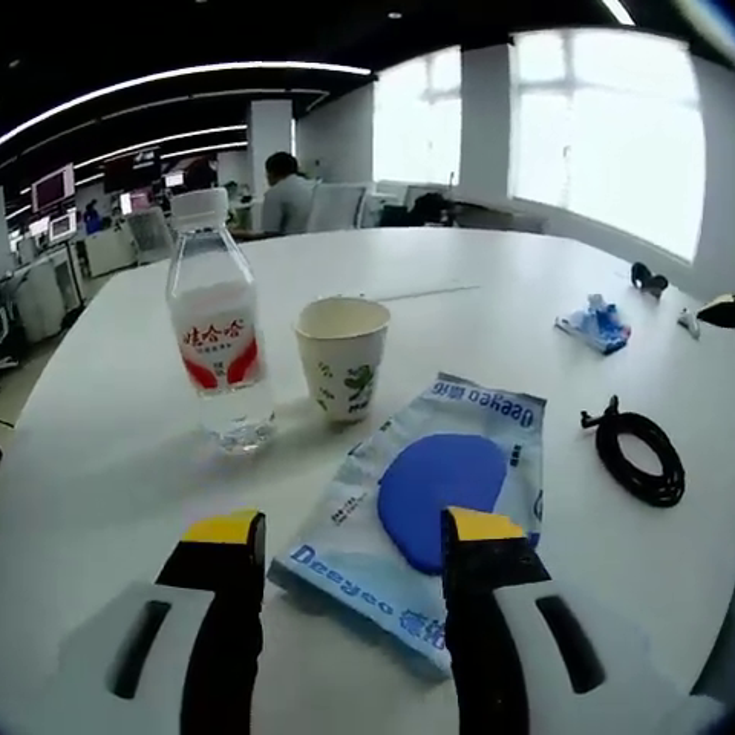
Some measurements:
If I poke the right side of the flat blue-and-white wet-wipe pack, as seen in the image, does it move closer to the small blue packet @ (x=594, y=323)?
No.
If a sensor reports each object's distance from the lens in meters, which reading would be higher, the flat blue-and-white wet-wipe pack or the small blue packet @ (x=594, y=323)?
The small blue packet.
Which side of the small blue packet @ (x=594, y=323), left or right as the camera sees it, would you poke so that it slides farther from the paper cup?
Left.
